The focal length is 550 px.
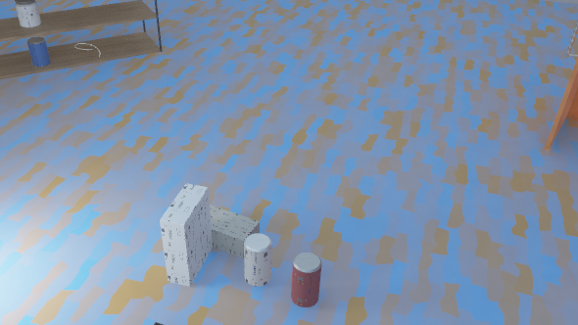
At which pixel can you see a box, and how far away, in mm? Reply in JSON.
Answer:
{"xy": [186, 234], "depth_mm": 1241}

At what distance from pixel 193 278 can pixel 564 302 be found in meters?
0.893

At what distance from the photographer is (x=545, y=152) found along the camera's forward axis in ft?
6.266

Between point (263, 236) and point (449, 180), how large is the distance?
72.4 cm

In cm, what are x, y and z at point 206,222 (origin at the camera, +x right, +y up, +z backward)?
(-20.8, -15.1, -136.4)

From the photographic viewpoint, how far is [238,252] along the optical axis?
1.411 m

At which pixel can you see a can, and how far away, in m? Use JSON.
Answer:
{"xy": [306, 279], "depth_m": 1.228}

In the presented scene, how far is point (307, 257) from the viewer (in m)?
1.250

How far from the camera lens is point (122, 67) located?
2.409 meters

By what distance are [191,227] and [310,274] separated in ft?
0.967

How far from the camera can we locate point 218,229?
1414mm

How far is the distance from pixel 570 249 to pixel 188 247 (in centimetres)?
101.0

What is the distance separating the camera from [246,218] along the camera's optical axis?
145.5 cm

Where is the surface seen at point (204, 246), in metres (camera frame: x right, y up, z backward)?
(-0.216, -0.213, -1.378)

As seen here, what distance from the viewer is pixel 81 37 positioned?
2691 millimetres

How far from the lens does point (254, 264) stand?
1290mm
